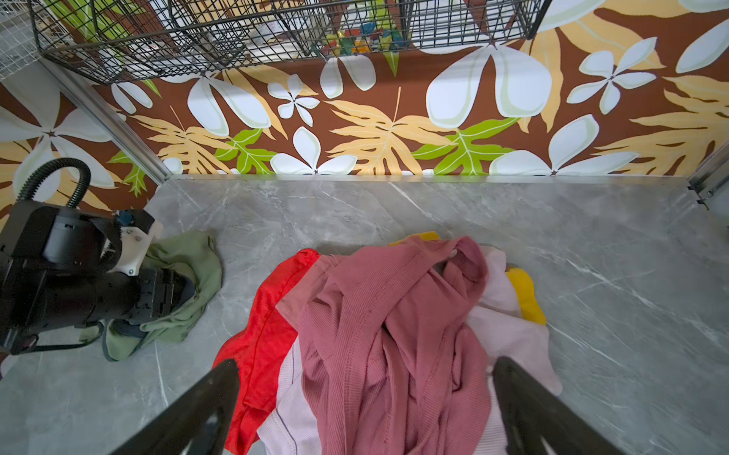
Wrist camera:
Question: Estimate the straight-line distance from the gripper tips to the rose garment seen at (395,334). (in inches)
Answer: 6.1

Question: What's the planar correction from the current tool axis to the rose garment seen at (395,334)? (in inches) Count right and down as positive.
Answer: 1.2, 4.2

